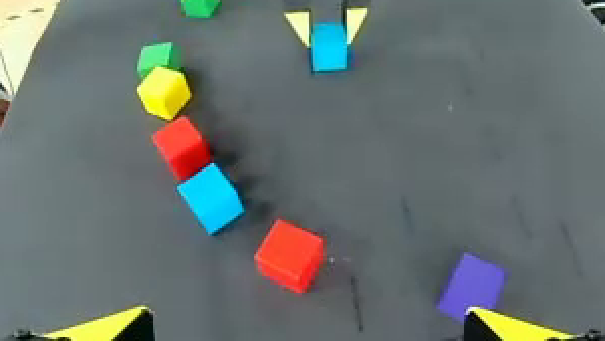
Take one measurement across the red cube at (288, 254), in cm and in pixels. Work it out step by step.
Physical span ≈ 3.5 cm
Opposite edges: (264, 242), (316, 268)
Span in pixels = √((316 - 264)² + (268 - 242)²) = 58 px
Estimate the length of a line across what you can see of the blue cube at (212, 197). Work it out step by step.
Physical span ≈ 4.0 cm
Opposite edges: (196, 173), (229, 223)
Span in pixels = √((229 - 196)² + (223 - 173)²) = 60 px
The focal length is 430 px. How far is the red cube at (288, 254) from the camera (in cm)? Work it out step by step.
Distance = focal length × physical span / span in pixels = 430 × 3.5 / 58 = 25.9 cm
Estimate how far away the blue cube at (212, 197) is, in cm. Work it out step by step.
Distance = focal length × physical span / span in pixels = 430 × 4.0 / 60 = 28.7 cm
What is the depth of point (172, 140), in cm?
29.7
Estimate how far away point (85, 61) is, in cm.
40.1
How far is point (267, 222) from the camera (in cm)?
29.1
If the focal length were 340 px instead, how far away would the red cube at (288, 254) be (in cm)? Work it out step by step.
Distance = focal length × physical span / span in pixels = 340 × 3.5 / 58 = 20.5 cm
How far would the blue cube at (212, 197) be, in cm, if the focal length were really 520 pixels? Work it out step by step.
Distance = focal length × physical span / span in pixels = 520 × 4.0 / 60 = 34.7 cm
